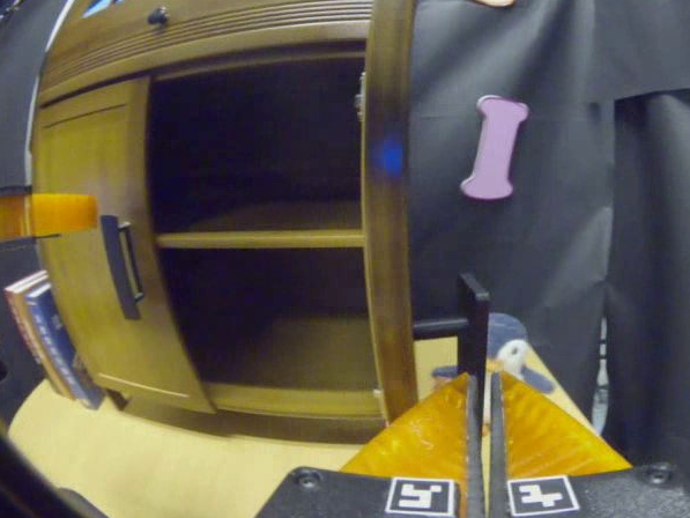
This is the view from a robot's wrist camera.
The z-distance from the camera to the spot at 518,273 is one hundred six centimetres.
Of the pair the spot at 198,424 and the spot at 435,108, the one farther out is the spot at 435,108.
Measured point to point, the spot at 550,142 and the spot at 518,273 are forty-eight centimetres apart.
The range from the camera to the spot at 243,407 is fifty-six centimetres.
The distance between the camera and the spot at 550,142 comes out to ninety centimetres.
